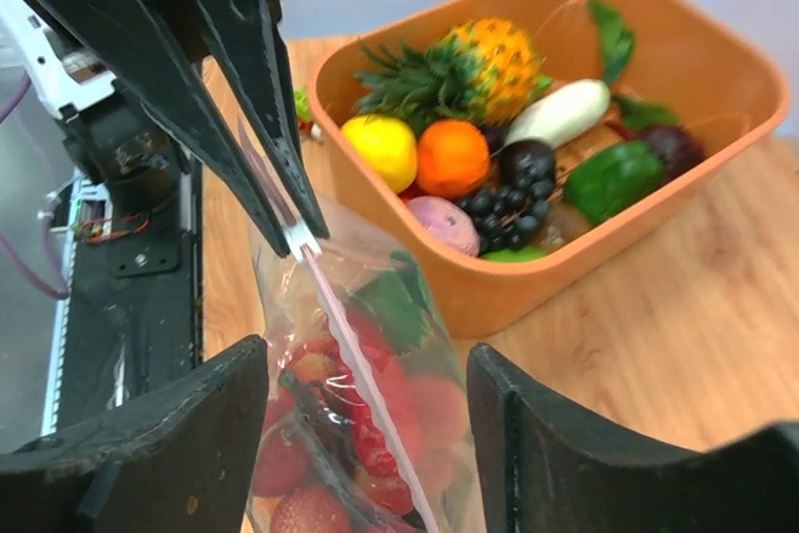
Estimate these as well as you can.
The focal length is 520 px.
Input: If we keep only the pixel columns to the right of the pineapple's center, is the green pepper at x=612, y=180's center kept?
[a] no
[b] yes
Output: [b]
Input: Looking from the camera, should the label 'the lemon is on the right of the green pepper at x=612, y=180' be rejected?
[a] no
[b] yes
Output: [b]
Input: Scanning the photo from top to bottom, which of the pineapple or the lemon would you reach first?
[a] the pineapple
[b] the lemon
Output: [a]
